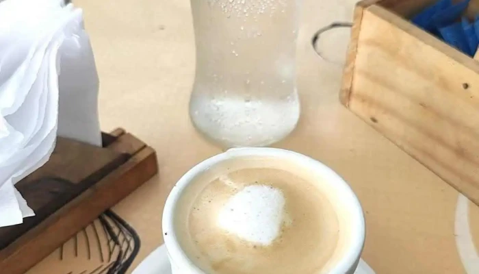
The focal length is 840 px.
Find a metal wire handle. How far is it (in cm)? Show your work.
Position in the image: (324, 30)
Endpoints: (315, 52), (339, 22)
Apparent size = √((339 − 315)² + (52 − 22)²) = 38 px
Actual size ≈ 2.2 cm
Distance from the camera = focal length × actual size ÷ apparent size = 840 × 2.2 ÷ 38 = 48.6 cm
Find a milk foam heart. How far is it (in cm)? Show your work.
Position in the image: (254, 214)
Endpoints: (217, 223), (284, 206)
Apparent size = √((284 − 217)² + (223 − 206)²) = 69 px
Actual size ≈ 2.5 cm
Distance from the camera = focal length × actual size ÷ apparent size = 840 × 2.5 ÷ 69 = 30.4 cm
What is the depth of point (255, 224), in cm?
30.9
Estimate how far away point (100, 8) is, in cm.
51.4
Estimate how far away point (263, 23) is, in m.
0.40
